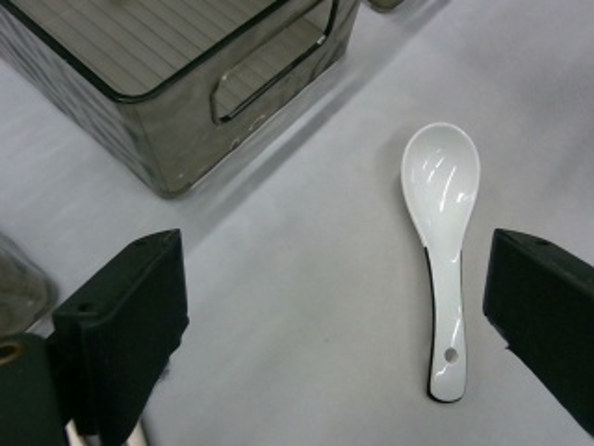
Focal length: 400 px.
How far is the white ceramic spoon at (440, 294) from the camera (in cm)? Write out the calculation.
Actual size ≈ 13.4 cm
Endpoints: (440, 123), (440, 400)
Apparent size = 400 - 123 = 277 px
Distance from the camera = focal length · actual size / apparent size = 400 · 13.4 / 277 = 19.4 cm
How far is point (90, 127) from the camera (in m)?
0.19
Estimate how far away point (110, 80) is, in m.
0.22
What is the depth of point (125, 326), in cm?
6.9
